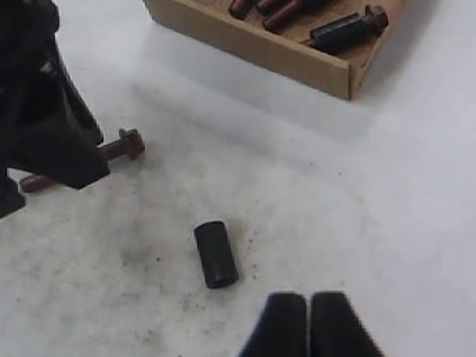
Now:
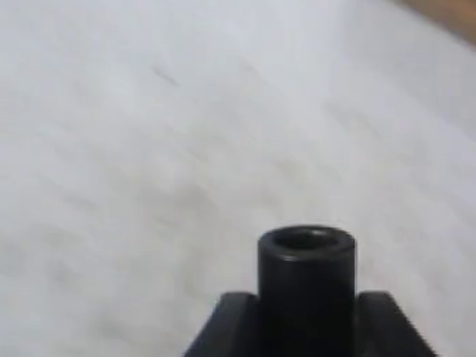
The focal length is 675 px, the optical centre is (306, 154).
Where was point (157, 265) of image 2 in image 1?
out of view
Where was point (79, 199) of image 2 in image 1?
out of view
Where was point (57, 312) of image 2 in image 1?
out of view
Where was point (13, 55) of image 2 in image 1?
out of view
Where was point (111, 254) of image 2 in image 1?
out of view
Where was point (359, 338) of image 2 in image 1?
on the gripper
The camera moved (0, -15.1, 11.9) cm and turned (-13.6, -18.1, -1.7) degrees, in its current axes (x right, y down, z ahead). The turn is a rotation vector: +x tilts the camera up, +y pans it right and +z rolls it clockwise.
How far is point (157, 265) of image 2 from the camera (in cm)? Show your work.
In image 1: out of view, so can't triangulate
Estimated depth ≈ 33.5 cm
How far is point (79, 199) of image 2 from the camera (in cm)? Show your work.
In image 1: out of view, so can't triangulate
Estimated depth ≈ 35.5 cm
